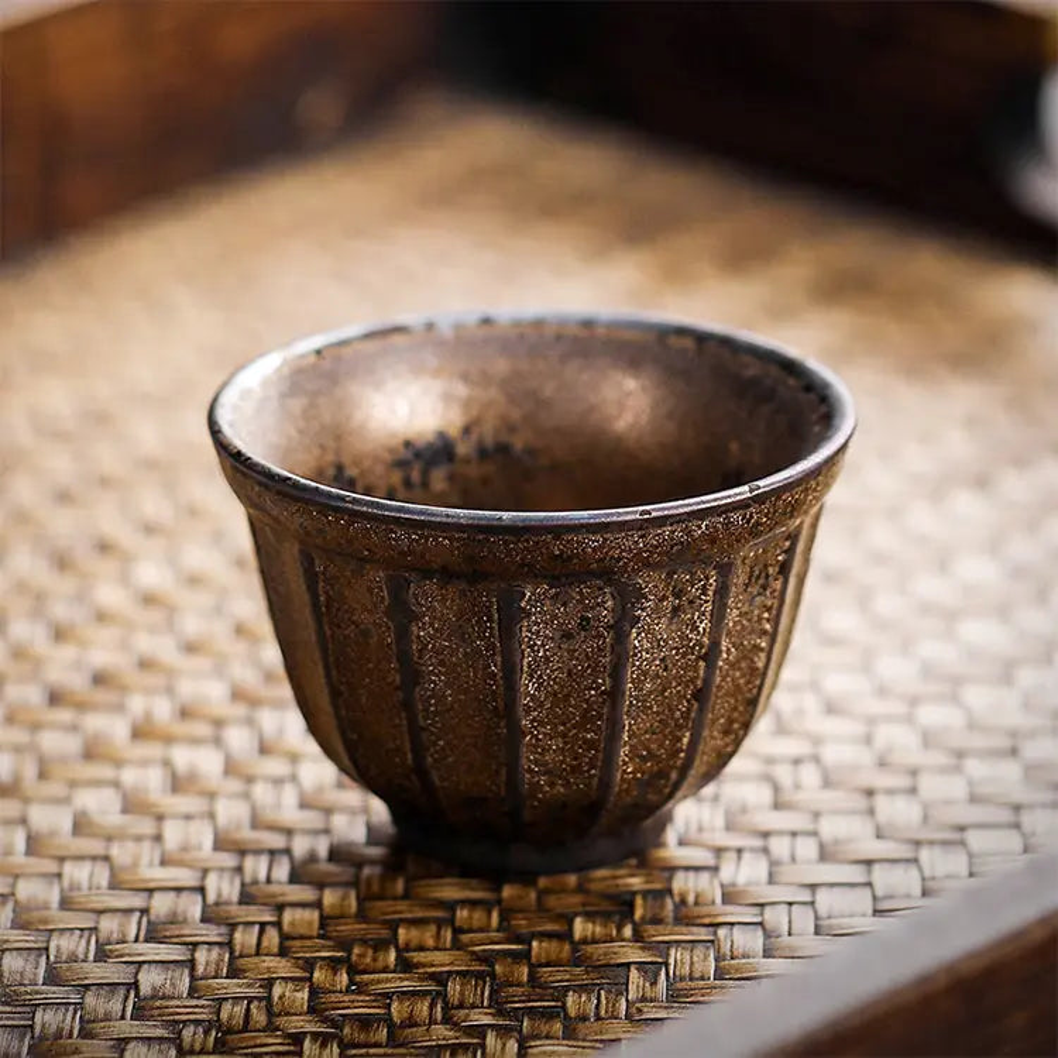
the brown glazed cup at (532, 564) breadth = 6 cm.
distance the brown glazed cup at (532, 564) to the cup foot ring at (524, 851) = 5 cm.
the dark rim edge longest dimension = 7 cm.
